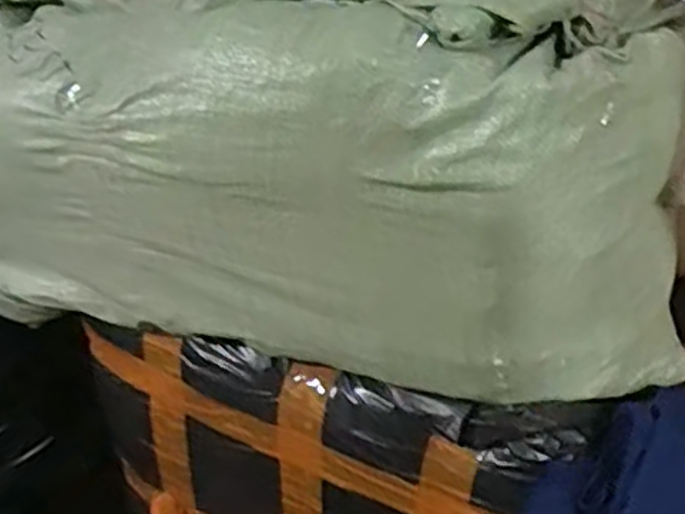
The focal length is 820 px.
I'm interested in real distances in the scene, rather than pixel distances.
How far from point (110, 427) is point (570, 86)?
2.532 ft

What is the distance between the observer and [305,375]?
0.73 metres

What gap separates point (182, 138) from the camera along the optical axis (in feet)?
1.91

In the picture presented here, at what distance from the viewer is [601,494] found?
62.8 cm

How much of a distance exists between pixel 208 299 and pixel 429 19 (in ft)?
0.94

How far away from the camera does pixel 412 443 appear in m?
0.70

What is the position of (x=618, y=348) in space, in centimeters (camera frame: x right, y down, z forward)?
(22.5, 7.4, 65.3)

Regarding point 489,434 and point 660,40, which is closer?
point 660,40

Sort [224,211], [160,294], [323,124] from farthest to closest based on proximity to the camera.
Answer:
[160,294] > [224,211] > [323,124]

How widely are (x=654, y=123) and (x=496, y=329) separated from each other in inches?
7.69

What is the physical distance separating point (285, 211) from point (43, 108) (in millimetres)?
195

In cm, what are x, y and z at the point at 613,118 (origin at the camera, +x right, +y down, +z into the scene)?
(19.3, -9.9, 57.0)

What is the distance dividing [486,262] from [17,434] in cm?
72.2

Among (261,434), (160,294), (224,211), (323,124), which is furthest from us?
(261,434)

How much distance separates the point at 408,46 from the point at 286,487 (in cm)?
45.5

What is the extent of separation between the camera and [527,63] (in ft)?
1.78

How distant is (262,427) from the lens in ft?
2.52

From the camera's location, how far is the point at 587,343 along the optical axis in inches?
24.87

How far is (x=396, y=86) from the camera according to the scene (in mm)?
532

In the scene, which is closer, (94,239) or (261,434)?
(94,239)

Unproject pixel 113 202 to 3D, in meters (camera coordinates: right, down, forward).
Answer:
(-0.177, -0.043, 0.645)

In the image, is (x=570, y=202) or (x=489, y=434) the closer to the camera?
(x=570, y=202)

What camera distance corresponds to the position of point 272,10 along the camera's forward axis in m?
0.57
